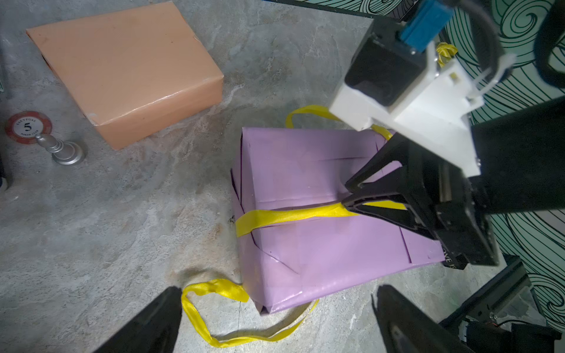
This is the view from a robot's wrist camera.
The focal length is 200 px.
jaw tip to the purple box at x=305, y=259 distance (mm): 97
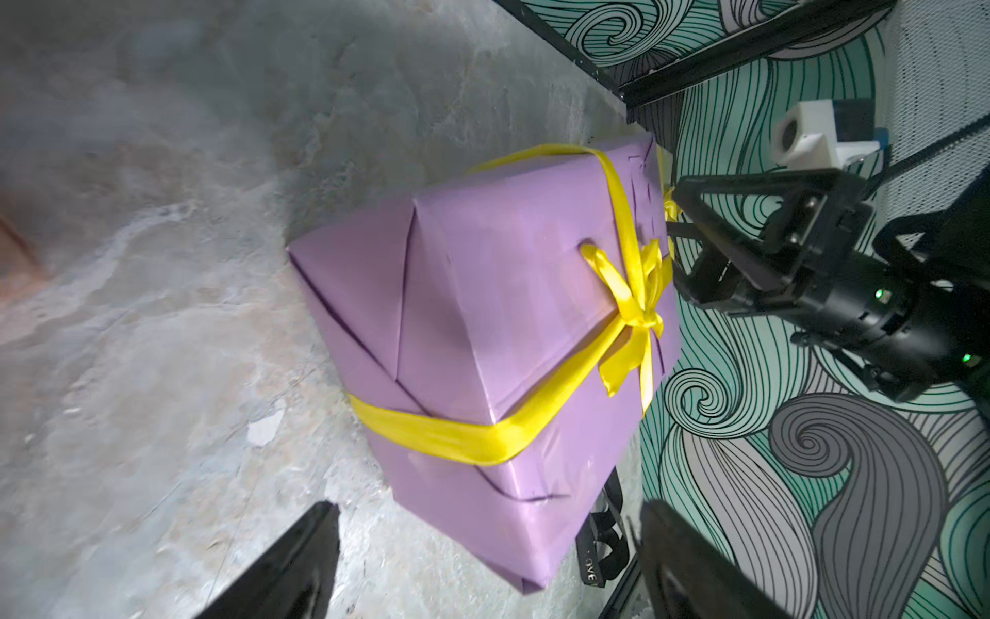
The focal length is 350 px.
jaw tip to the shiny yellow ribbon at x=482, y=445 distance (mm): 39
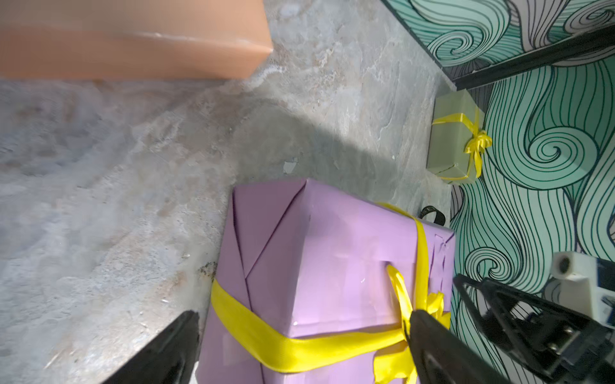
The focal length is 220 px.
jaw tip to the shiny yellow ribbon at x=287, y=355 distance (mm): 35
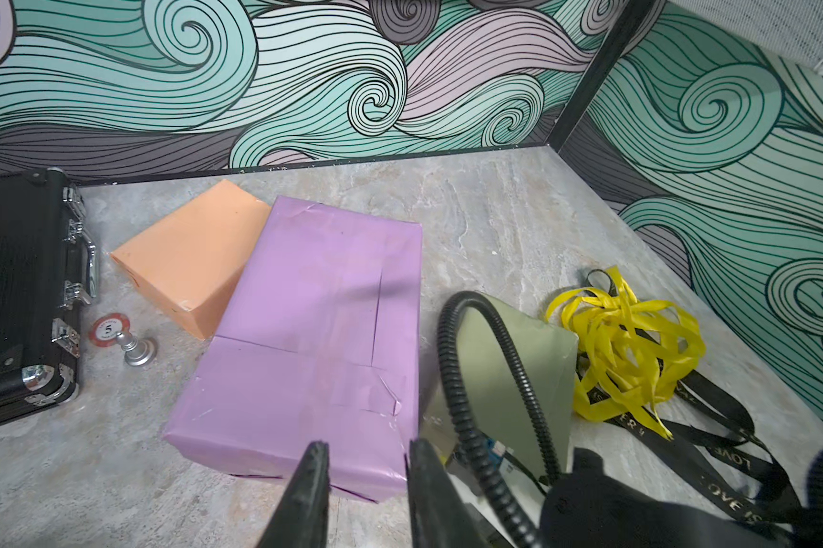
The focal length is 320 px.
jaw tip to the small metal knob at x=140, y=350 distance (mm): 350
